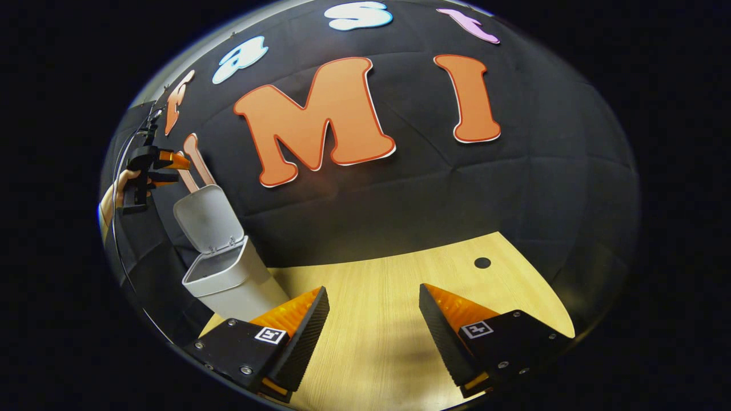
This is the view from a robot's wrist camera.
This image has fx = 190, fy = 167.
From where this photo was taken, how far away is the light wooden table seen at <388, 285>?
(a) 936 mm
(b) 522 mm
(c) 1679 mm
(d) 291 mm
(b)
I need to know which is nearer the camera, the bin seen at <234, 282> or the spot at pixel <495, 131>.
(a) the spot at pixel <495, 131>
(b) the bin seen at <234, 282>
(b)
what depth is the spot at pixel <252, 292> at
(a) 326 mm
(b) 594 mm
(a)
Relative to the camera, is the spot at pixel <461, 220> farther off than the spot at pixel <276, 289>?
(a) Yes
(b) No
(a)
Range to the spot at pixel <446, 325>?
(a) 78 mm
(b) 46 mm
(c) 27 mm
(a)
